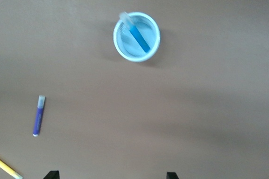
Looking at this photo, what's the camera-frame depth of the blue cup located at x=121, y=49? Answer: Roughly 38.6 cm
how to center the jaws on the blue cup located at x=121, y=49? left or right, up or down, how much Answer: 0.1 cm right, then 16.4 cm up
